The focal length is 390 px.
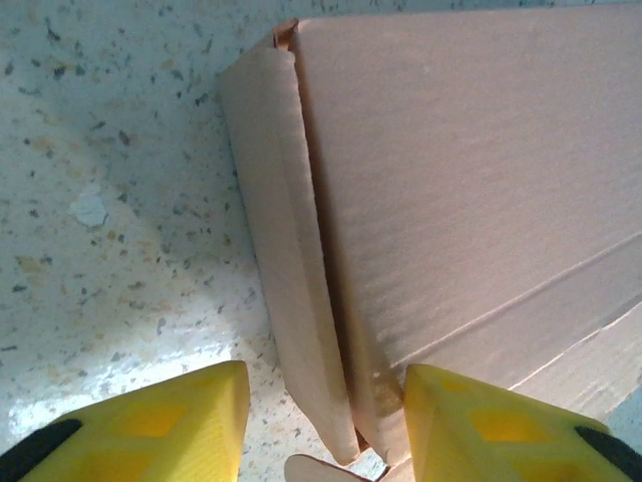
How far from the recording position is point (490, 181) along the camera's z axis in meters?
0.102

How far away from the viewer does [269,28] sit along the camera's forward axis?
109mm

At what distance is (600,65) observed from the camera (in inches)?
4.85

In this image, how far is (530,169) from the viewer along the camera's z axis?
0.110 metres

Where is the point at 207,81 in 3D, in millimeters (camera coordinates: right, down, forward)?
(-31, -42, 104)

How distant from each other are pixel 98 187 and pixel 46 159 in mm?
12

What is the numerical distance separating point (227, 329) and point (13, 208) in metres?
0.063

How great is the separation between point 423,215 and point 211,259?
62 mm

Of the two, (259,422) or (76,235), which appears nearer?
(76,235)

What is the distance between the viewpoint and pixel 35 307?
95 mm

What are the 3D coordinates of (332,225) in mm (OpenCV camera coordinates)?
(2, -3, 81)

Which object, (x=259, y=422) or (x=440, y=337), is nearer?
(x=440, y=337)

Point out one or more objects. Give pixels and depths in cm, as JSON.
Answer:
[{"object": "box", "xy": [471, 181], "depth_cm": 9.9}]

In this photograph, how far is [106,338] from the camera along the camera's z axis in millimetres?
105

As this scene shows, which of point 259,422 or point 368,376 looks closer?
point 368,376

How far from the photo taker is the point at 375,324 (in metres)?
0.088

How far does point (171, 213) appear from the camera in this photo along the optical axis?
0.106 meters
